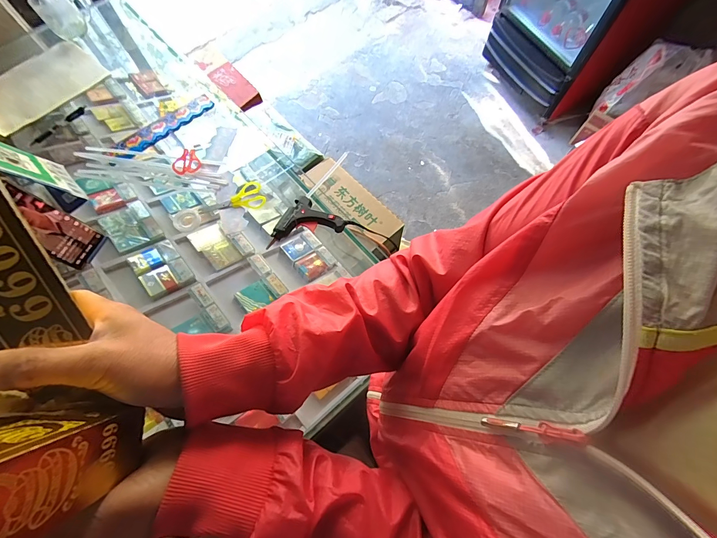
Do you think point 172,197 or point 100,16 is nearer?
point 172,197

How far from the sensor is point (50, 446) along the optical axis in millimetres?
153

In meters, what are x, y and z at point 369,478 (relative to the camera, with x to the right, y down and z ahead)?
(0.008, 0.160, 0.254)

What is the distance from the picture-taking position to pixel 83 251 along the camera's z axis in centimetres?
57.6

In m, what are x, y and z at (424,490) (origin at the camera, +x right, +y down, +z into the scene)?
(0.049, 0.165, 0.248)

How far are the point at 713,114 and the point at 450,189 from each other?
1.504 metres

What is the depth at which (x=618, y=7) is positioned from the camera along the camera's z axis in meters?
1.570

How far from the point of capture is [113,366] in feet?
0.636

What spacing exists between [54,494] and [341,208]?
0.786 meters

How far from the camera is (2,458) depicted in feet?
0.441

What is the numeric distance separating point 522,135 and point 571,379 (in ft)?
6.007

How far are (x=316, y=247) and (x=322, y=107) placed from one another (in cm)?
122.3

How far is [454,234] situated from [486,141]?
5.396 ft

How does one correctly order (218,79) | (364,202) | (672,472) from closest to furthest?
(672,472) < (364,202) < (218,79)

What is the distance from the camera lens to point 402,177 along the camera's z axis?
162.0cm

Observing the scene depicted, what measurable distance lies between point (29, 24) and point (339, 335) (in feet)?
4.212

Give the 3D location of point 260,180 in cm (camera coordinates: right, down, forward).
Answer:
(-26.5, -23.9, 89.4)

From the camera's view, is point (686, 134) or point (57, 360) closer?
point (686, 134)

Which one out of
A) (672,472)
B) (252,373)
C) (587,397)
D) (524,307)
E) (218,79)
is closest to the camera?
(672,472)

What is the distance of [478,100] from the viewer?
1.766 m

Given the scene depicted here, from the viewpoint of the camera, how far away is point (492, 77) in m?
1.807

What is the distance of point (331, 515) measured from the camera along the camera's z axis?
22.8cm

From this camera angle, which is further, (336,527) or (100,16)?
(100,16)
